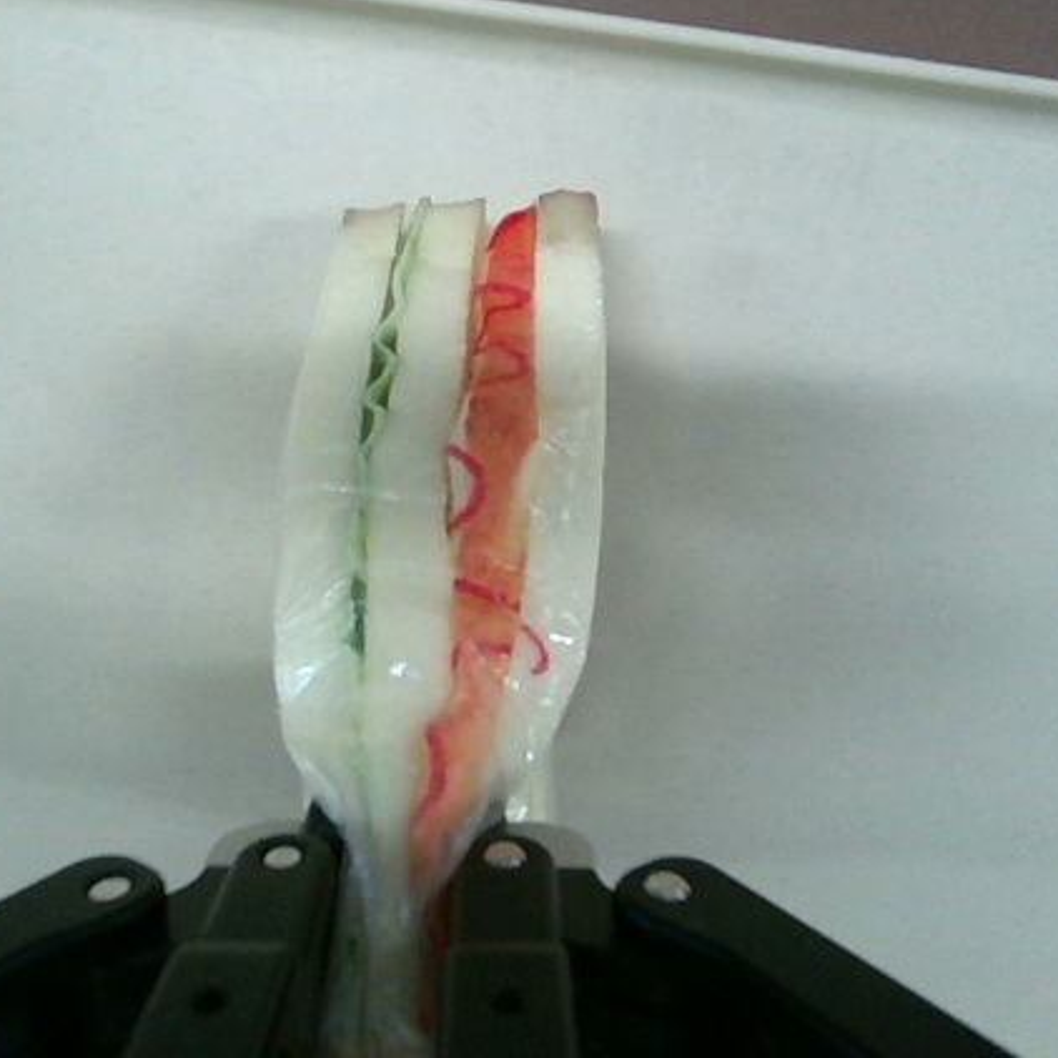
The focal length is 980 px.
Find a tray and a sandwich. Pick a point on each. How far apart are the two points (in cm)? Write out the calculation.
Tray: pixel (991, 407), depth: about 21.9 cm
Sandwich: pixel (442, 605), depth: about 13.3 cm
Offset across the image: about 12.4 cm
Depth offset = 21.9 - 13.3 = 8.6 cm
Distance = sqrt(offset across the image^2 + depth offset^2) = sqrt(12.4^2 + 8.6^2) = 15.1 cm
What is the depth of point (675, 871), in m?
0.11
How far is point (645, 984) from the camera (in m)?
0.10
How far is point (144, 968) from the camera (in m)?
0.11
